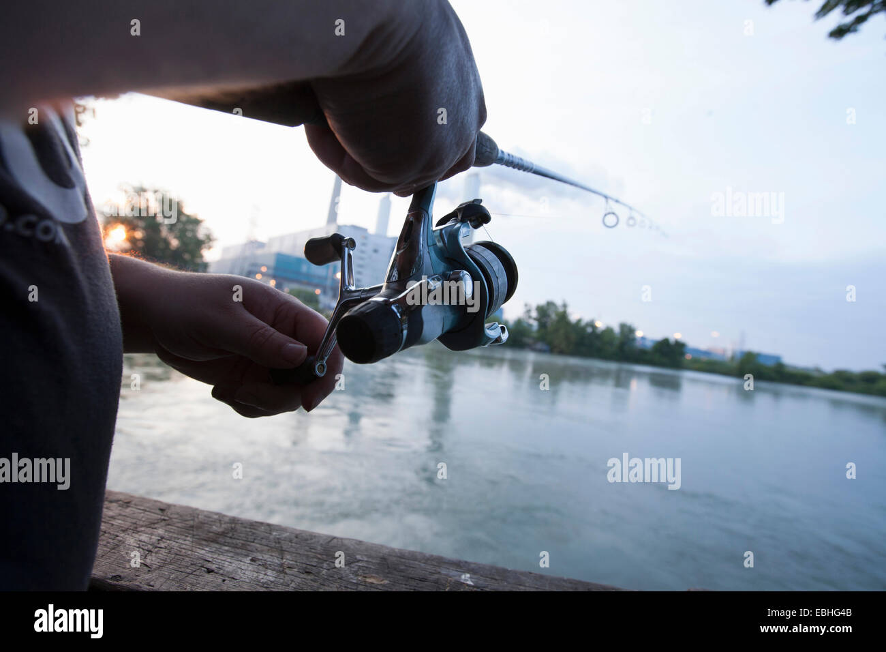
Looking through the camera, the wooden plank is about 0.877 m away.
